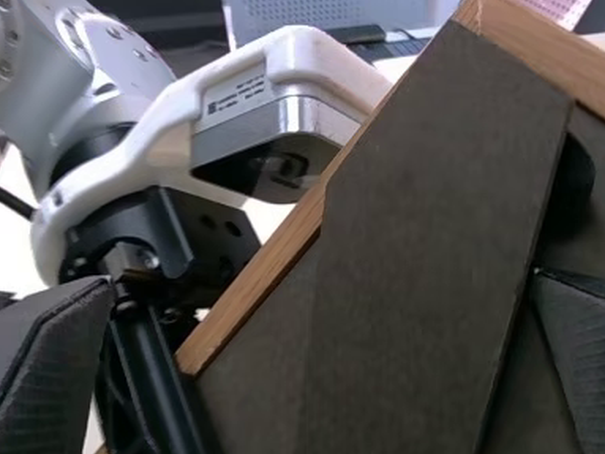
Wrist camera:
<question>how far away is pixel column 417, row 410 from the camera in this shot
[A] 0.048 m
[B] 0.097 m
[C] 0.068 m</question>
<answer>[B]</answer>
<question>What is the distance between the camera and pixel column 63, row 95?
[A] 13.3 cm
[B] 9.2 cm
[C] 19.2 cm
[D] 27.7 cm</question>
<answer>[C]</answer>
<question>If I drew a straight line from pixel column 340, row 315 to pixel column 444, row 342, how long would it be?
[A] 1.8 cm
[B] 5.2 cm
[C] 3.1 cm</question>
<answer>[A]</answer>
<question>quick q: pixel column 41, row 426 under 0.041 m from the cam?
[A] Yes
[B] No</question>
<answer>[B]</answer>
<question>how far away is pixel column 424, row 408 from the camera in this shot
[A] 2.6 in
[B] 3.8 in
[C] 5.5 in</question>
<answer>[B]</answer>
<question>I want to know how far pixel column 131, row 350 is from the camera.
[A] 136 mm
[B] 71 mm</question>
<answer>[A]</answer>
